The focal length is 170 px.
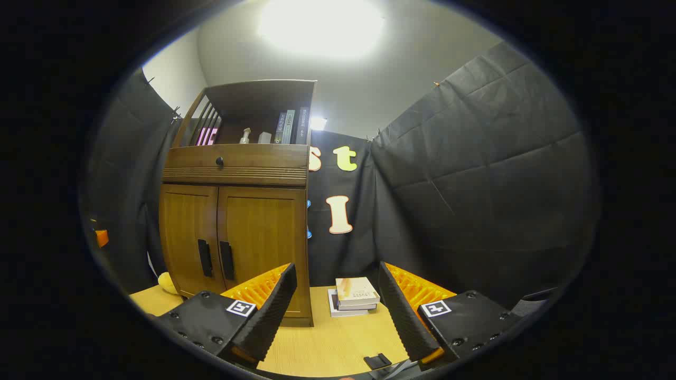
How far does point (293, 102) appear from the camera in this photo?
0.74 meters

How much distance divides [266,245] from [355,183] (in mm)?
1058

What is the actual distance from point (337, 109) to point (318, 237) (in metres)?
1.39

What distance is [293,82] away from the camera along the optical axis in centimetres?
60.7

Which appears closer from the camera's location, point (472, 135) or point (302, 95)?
point (472, 135)

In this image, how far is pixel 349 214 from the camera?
1.32 meters

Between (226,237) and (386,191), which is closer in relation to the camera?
(226,237)

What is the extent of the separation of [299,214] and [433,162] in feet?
2.18

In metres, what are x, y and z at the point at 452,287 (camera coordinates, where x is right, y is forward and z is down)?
(0.512, 0.522, 0.477)

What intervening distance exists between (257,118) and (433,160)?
1.01 meters

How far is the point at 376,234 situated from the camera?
3.936 ft

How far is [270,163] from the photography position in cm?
48.7

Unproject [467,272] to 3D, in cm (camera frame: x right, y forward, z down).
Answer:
(51.4, 46.6, 35.7)

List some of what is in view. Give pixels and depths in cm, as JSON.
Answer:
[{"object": "cream cover", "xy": [354, 297], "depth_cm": 58.9}]

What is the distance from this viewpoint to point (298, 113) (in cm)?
69.6

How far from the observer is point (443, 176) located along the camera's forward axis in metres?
0.65

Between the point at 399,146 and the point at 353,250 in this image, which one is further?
the point at 353,250

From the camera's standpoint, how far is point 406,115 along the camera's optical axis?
95.7cm
